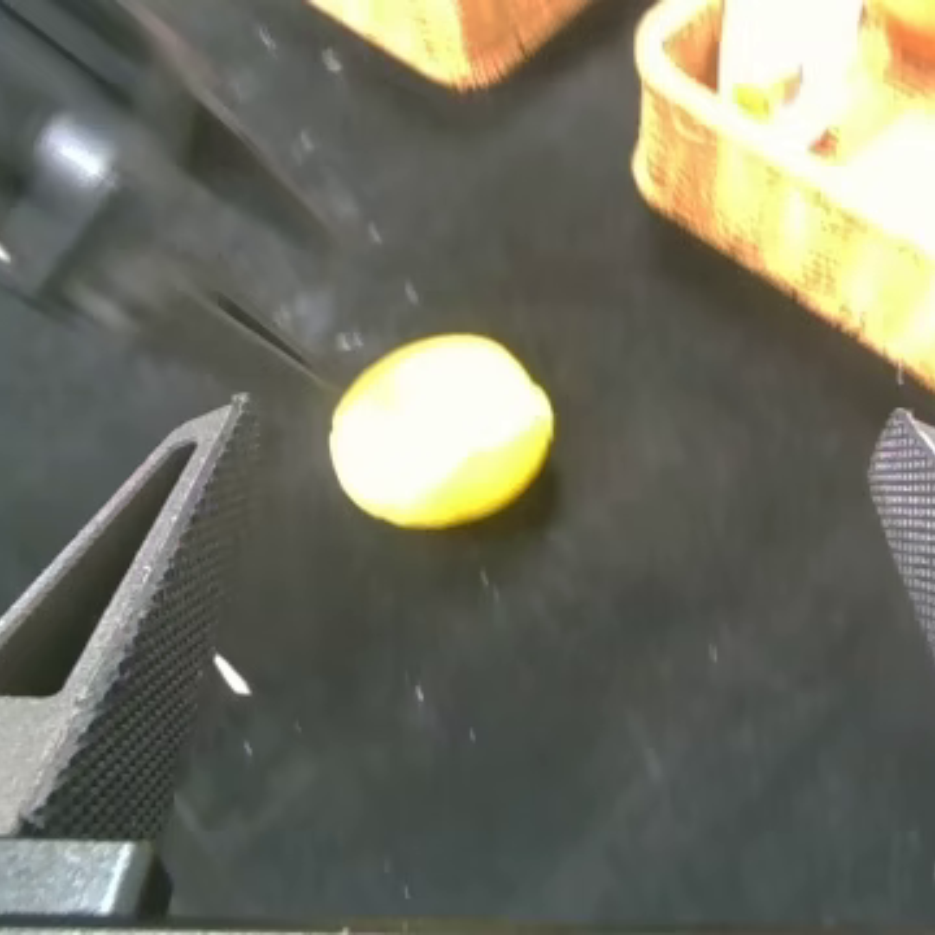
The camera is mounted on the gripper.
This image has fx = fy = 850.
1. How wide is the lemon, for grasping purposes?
Best guess: 0.081m.
